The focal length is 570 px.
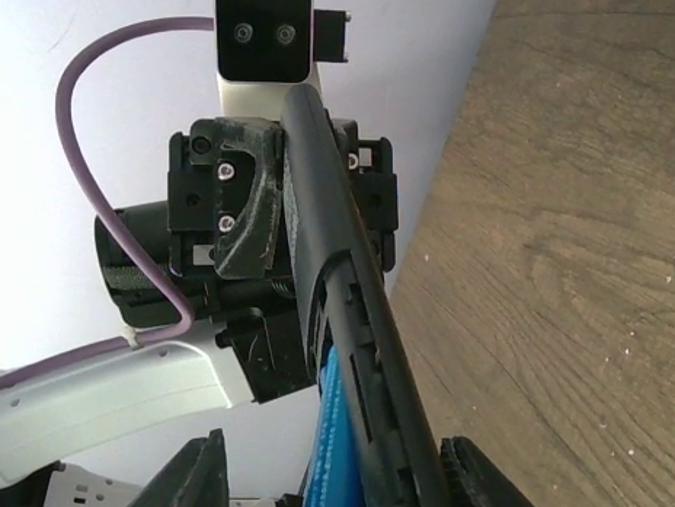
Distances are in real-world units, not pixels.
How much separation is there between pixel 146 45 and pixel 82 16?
0.064 meters

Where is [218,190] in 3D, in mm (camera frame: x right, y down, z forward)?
(-49, -26, 238)

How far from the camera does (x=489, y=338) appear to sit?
49.8 centimetres

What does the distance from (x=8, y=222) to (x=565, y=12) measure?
60.4 cm

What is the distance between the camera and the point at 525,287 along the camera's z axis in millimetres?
463

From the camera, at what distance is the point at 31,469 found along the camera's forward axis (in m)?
0.352

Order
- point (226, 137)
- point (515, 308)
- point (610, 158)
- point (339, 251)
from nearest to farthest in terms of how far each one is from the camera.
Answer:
point (339, 251) < point (226, 137) < point (610, 158) < point (515, 308)

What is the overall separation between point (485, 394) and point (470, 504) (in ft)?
1.467

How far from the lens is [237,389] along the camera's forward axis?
353 mm

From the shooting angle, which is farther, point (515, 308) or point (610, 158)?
point (515, 308)

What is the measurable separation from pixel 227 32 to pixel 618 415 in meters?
0.319

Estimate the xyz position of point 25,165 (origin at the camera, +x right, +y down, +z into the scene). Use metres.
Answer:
(-0.335, -0.094, 0.612)

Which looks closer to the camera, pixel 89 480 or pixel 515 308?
pixel 89 480

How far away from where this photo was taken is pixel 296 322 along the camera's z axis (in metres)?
0.336

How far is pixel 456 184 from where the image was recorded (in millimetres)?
604

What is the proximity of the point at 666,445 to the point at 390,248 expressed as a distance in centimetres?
20.9

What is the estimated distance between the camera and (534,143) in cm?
48.9

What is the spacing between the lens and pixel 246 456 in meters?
0.081

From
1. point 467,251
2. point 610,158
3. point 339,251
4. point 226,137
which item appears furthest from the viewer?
point 467,251

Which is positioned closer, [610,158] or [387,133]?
[610,158]

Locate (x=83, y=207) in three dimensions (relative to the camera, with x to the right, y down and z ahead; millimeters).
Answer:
(-286, -52, 643)

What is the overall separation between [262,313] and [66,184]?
405 millimetres

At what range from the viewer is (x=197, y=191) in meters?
0.244
